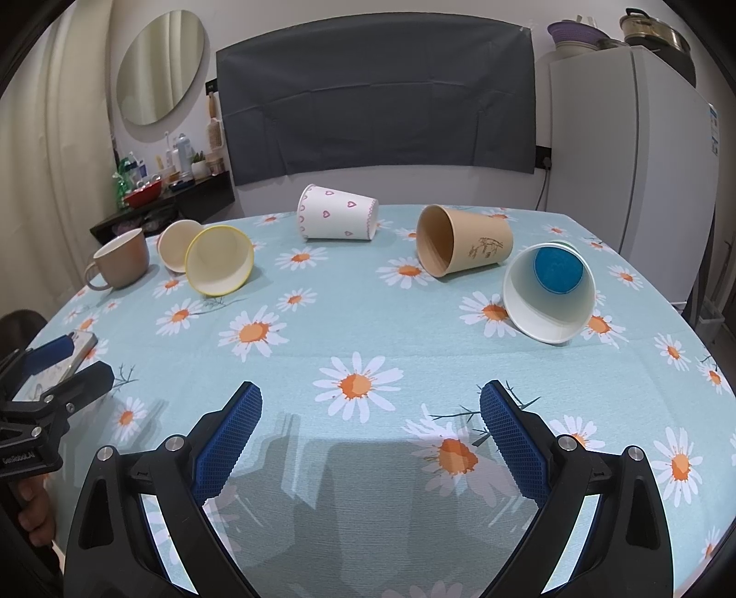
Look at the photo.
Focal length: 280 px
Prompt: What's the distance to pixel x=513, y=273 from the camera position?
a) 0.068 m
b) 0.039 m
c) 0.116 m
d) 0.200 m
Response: d) 0.200 m

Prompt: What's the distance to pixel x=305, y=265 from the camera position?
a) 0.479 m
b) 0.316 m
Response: b) 0.316 m

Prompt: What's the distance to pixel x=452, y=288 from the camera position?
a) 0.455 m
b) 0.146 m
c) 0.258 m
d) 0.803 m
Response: c) 0.258 m

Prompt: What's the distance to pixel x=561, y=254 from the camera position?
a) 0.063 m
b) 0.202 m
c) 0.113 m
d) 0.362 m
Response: b) 0.202 m

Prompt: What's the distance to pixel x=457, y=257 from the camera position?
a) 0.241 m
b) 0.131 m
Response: a) 0.241 m

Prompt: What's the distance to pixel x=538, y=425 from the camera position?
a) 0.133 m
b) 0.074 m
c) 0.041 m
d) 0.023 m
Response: b) 0.074 m

